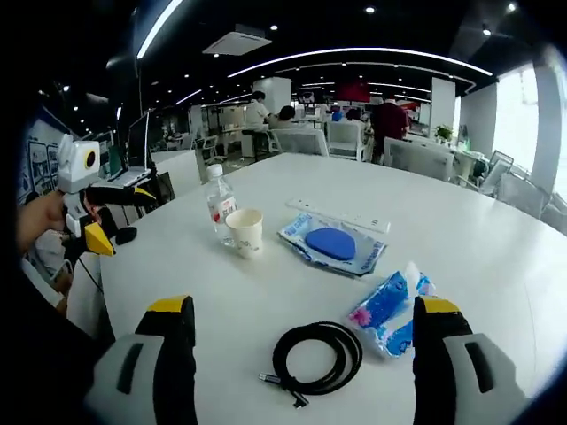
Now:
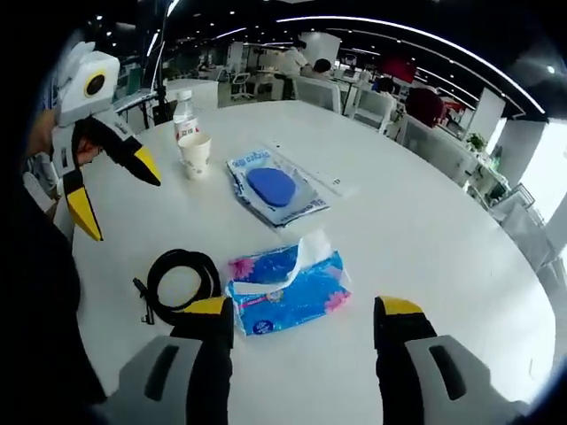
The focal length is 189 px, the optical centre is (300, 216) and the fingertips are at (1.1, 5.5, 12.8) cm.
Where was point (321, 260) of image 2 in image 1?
[418, 284]
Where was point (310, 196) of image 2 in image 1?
[367, 241]
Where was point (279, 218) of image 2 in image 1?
[359, 268]
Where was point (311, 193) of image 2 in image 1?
[366, 238]
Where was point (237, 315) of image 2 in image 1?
[384, 346]
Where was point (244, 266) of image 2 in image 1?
[364, 315]
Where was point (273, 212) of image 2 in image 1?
[351, 265]
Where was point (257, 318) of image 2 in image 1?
[399, 343]
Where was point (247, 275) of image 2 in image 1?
[370, 320]
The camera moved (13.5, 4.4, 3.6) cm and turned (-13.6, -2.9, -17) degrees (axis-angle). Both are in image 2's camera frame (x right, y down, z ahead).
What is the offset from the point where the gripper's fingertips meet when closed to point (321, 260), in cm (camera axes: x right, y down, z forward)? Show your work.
Same point in image 1: (418, 284)
Lens distortion: too large to triangulate
Depth by eye ≈ 20.7 cm
Right of the camera ≈ 2.3 cm
Down from the camera ≈ 5.0 cm
Offset = (right, down, depth) - fingertips = (2.3, 5.0, 20.7) - (1.1, 5.5, 12.8) = (1.2, -0.5, 7.9) cm
Between the fingers? no
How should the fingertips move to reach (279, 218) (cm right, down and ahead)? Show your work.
Same point in image 1: (359, 268)
Lens distortion: small
Corrected for the turn = (359, 268) rotated by (13.6, 2.9, 17) degrees = (356, 239)
Parallax in x = 356 - 279 = 77 px
Pixels from centre = 356 - 300 = 56 px
Depth = (focal length * move right - pixels from centre * move ahead) / parallax = (189 * 13.5 - 56 * 3.6) / 77 = (2551.5 - 201.6) / 77 = 2349.9 / 77 = 30.5 cm
Right of the camera = (x - centre x) * depth / focal length = (279 - 300) * 30.5 / 189 = -3.4 cm
Down from the camera = (y - centre y) * depth / focal length = (218 - 216) * 30.5 / 189 = 0.3 cm
Offset = (right, down, depth) - fingertips = (-3.4, 0.3, 30.5) - (1.1, 5.5, 12.8) = (-4.5, -5.2, 17.7) cm
Between the fingers? no
